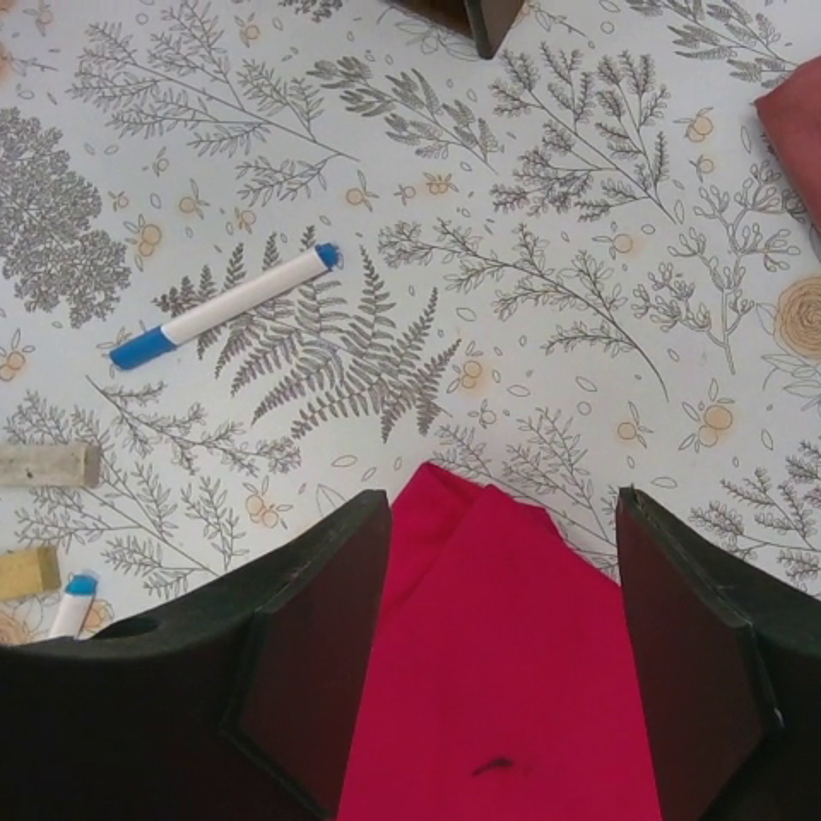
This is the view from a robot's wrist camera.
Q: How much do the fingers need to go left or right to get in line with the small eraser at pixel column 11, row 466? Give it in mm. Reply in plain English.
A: In the left-right direction, the small eraser at pixel column 11, row 466 is displaced from the claw by 242 millimeters to the left.
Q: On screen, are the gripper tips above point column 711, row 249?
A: No.
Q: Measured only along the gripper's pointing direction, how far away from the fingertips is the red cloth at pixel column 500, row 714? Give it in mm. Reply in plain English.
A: The along-axis distance from the fingertips to the red cloth at pixel column 500, row 714 works out to 7 millimeters.
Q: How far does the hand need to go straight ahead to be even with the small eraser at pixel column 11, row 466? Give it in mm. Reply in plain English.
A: Counting only the direction the gripper points, the small eraser at pixel column 11, row 466 is ahead of the jaw tips by 109 millimeters.
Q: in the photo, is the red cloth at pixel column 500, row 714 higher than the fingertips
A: No.
